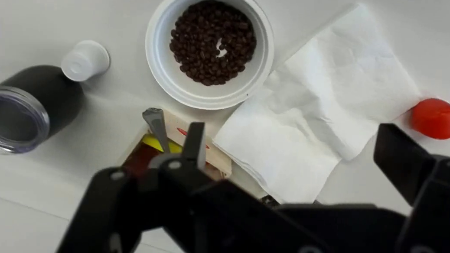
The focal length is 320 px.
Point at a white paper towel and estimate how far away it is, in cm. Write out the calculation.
Location: (340, 89)
Endpoints: (251, 175), (388, 46)
Size in pixels = √((388 - 251)² + (175 - 46)²) = 188 px
True size ≈ 25.8 cm
Distance from the camera = focal length × true size / size in pixels = 320 × 25.8 / 188 = 43.9 cm
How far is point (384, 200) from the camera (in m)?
0.523
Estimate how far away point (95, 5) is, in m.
0.418
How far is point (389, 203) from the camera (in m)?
0.526
